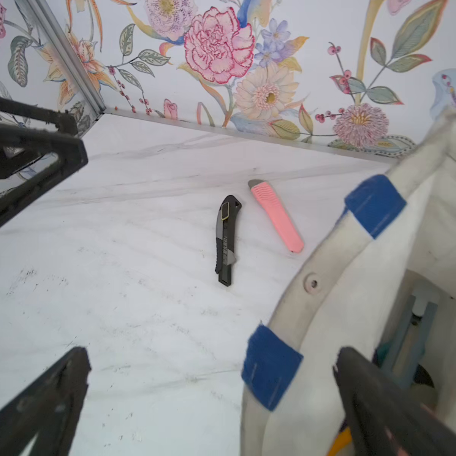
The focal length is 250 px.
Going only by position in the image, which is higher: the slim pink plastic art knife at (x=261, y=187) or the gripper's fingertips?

The slim pink plastic art knife at (x=261, y=187)

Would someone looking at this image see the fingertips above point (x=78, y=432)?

Yes

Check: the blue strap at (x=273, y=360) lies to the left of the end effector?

No

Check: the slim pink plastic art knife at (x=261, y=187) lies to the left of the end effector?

No

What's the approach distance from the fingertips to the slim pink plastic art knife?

0.390 meters

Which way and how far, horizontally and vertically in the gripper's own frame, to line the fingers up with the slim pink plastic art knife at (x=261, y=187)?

Right: 0.090 meters, then down: 0.076 meters

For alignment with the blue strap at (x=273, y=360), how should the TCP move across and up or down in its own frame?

Right: 0.039 meters, then down: 0.060 meters

